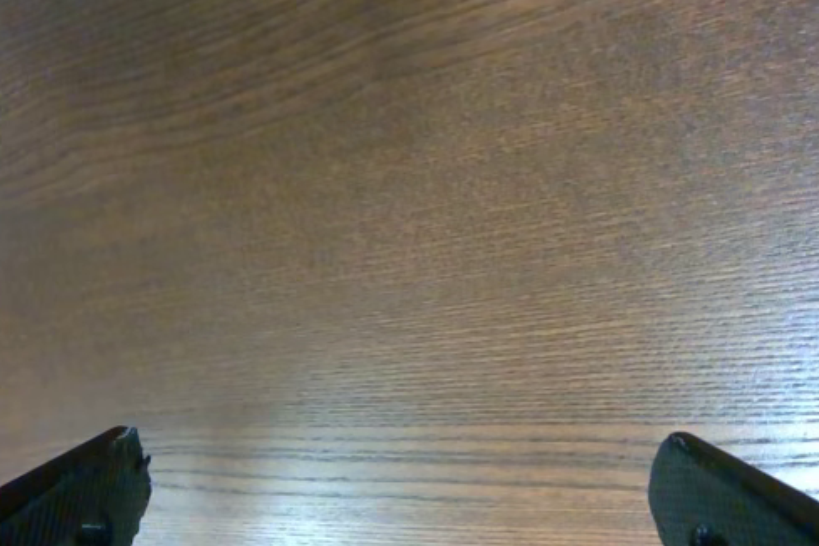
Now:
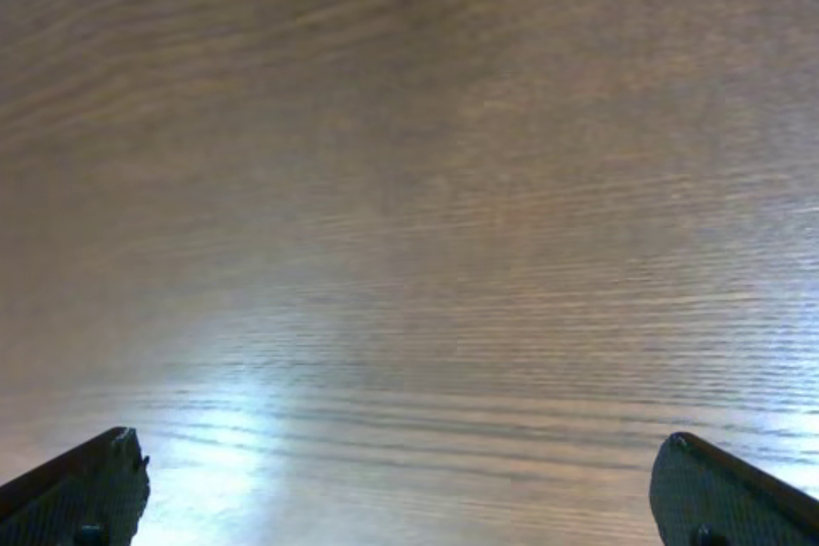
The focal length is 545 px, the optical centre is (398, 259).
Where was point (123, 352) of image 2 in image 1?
[88, 405]
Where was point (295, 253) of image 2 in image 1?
[238, 305]
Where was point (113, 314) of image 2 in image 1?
[77, 369]
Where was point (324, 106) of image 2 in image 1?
[253, 174]
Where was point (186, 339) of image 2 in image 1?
[146, 389]
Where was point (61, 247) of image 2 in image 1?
[27, 309]
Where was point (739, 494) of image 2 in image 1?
on the gripper
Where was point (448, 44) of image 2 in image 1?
[353, 118]
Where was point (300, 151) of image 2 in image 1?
[236, 214]
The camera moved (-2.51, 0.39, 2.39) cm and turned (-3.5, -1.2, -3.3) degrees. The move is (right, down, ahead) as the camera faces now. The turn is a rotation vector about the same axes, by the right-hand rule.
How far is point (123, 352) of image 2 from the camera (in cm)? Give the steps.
Same point in image 1: (88, 405)
Lens distortion: small
With the camera's turn undone = (88, 405) rotated by (3.5, 1.2, 3.3) degrees = (100, 351)
Shift in x = 100 - 123 = -23 px
Pixels from centre = 100 - 398 = -298 px
Depth = (focal length * move right - pixels from centre * move ahead) / shift = (545 * (-2.51) - (-298) * 2.39) / (-23) = (-1367.95 - (-712.22)) / (-23) = -655.73 / (-23) = 28.5 cm
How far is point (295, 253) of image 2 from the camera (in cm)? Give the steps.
Same point in image 1: (238, 305)
Lens distortion: small
With the camera's turn undone = (238, 305) rotated by (3.5, 1.2, 3.3) degrees = (249, 263)
Shift in x = 249 - 295 = -46 px
Pixels from centre = 249 - 398 = -149 px
Depth = (focal length * move right - pixels from centre * move ahead) / shift = (545 * (-2.51) - (-149) * 2.39) / (-46) = (-1367.95 - (-356.11)) / (-46) = -1011.84 / (-46) = 22.0 cm
